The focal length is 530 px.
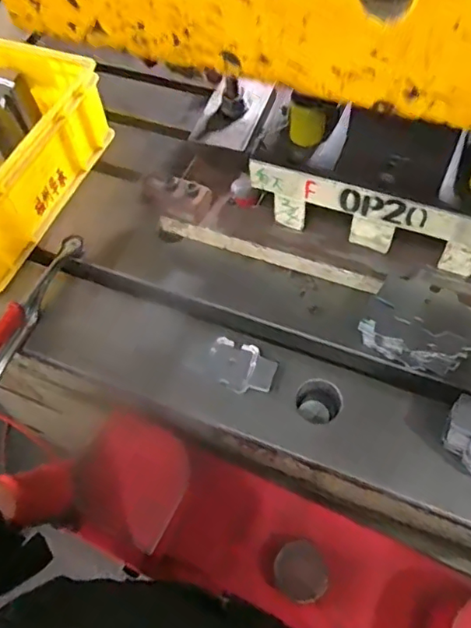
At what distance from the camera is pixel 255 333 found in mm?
642

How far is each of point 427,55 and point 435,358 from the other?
0.42 meters

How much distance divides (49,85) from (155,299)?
0.39 meters

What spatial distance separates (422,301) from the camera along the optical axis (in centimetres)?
60.6

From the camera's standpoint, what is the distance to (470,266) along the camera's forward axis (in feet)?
2.00

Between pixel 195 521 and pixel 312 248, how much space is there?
36.4 centimetres

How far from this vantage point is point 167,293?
0.69 m

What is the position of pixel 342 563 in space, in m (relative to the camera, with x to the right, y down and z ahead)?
(0.124, 0.289, 0.615)

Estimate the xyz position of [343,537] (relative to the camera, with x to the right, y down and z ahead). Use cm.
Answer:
(12.8, 26.4, 62.9)

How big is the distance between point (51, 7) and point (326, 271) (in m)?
0.44

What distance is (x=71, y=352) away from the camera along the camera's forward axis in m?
0.68

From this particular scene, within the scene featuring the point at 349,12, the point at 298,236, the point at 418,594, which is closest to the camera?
the point at 349,12

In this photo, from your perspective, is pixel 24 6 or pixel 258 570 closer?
pixel 24 6

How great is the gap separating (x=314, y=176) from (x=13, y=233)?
400 millimetres

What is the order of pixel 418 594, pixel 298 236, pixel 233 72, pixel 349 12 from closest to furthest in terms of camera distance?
pixel 349 12
pixel 233 72
pixel 418 594
pixel 298 236

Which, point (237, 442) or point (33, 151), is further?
point (33, 151)

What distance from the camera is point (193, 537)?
0.63 meters

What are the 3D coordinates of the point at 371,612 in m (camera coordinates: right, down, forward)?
(0.149, 0.326, 0.581)

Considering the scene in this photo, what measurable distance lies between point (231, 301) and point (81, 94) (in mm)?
359

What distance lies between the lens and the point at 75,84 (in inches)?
28.57

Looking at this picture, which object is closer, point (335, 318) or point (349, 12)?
point (349, 12)

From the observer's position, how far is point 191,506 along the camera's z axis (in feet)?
2.11

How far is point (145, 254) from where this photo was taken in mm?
742
